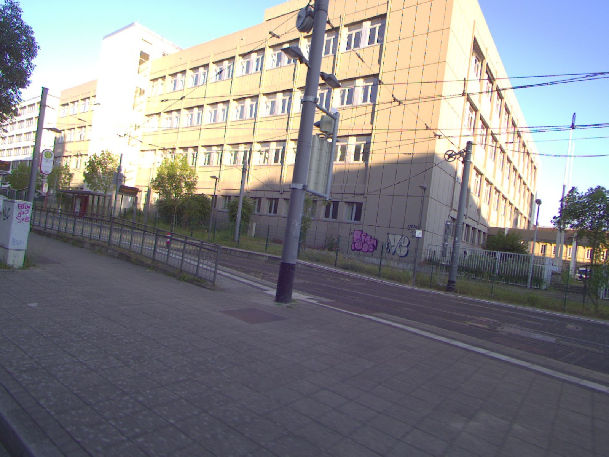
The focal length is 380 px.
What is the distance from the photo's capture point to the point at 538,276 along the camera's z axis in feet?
74.5

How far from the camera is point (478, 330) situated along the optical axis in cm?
781

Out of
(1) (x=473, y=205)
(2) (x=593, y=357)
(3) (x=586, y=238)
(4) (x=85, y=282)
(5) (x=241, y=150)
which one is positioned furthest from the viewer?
(5) (x=241, y=150)

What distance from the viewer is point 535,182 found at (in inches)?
2664

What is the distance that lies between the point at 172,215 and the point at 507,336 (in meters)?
30.2

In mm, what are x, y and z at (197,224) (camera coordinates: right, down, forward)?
(-10416, -400, 36619)

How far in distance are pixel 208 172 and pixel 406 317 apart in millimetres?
36626

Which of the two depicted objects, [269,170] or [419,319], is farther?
[269,170]

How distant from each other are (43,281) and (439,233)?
26.1 meters

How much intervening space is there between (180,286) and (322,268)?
1024cm

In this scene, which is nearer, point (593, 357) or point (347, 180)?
point (593, 357)

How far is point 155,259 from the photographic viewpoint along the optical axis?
34.6 feet

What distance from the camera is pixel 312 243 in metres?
32.0

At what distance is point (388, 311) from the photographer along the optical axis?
8.76 meters

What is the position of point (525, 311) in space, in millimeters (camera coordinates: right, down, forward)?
(7667, 2771, 12903)

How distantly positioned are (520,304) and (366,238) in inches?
560

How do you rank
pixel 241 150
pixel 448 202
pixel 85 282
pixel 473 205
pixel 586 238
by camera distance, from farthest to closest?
pixel 241 150 → pixel 473 205 → pixel 448 202 → pixel 586 238 → pixel 85 282

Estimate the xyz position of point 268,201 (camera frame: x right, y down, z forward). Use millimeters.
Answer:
(-3453, -2446, 35971)

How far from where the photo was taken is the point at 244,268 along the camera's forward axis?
1523cm

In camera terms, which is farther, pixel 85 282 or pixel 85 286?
pixel 85 282

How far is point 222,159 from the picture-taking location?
40060 mm

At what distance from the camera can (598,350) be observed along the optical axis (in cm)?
746

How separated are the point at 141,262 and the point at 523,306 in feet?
46.6
